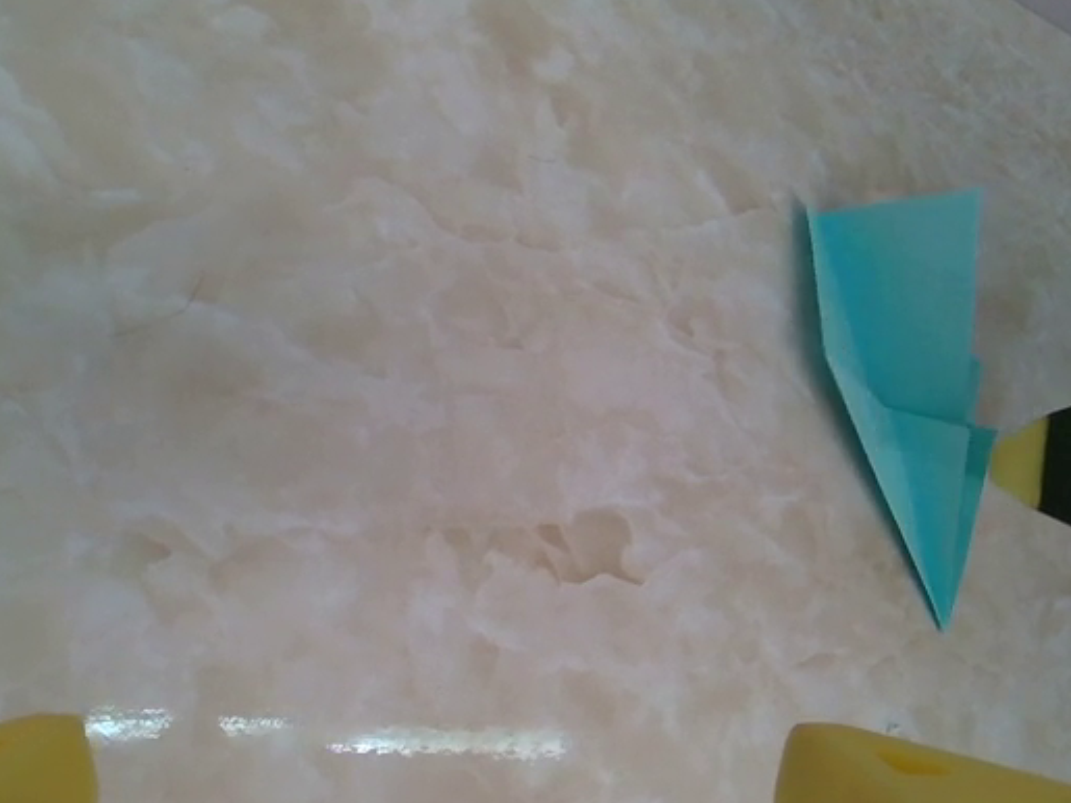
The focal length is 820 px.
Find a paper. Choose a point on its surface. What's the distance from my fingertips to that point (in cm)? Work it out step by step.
Where the fingertips would meet: pixel (436, 759), depth ≈ 9.4 cm
Paper: pixel (893, 265), depth ≈ 37.3 cm
Ahead = object depth - fingertip depth = 37.3 - 9.4 = 27.9 cm
Right of the fingertips ≈ 21.2 cm
Down from the fingertips ≈ -12.4 cm
Straight-line distance = √(ahead² + right² + down²) = √(27.9² + 21.2² + (-12.4)²) = 37.2 cm
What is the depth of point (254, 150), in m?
0.269
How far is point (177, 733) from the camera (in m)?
0.216
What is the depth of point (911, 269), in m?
0.369
